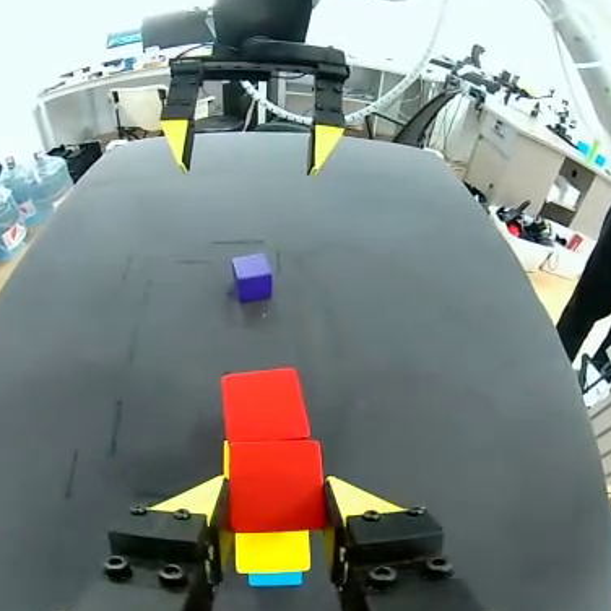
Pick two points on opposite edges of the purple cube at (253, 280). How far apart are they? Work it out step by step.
Real size ≈ 4.2 cm
Edges: (249, 255), (257, 300)
Apparent size = √((257 - 249)² + (300 - 255)²) = 46 px
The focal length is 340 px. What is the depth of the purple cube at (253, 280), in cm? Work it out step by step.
Distance = focal length × real size / apparent size = 340 × 4.2 / 46 = 31.0 cm
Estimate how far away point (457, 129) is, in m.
1.83
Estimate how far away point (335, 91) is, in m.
0.20
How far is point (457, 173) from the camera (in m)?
2.01
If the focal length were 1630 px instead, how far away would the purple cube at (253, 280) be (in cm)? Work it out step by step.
Distance = focal length × real size / apparent size = 1630 × 4.2 / 46 = 148.8 cm
